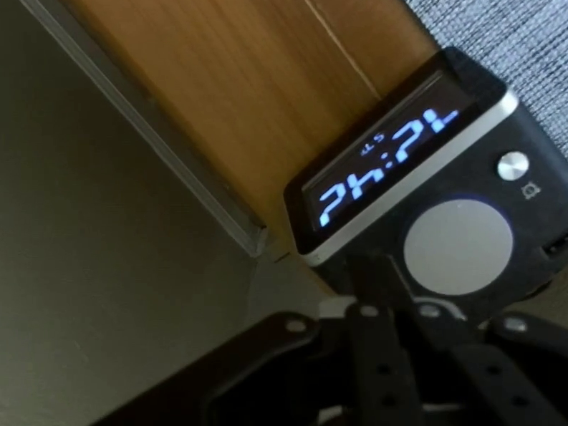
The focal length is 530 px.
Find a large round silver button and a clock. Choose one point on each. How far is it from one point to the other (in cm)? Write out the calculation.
Large round silver button: pixel (458, 247), depth ~ 19.5 cm
Clock: pixel (331, 177), depth ~ 23.5 cm
Gap across the image ~ 5.2 cm
Depth gap = 23.5 - 19.5 = 4.0 cm
Distance = sqrt(gap across the image**2 + depth gap**2) = sqrt(5.2**2 + 4.0**2) = 6.6 cm
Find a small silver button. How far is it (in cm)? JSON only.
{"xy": [513, 167], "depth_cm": 18.4}
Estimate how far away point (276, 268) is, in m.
0.786
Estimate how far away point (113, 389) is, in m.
0.462
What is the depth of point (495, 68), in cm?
23.5
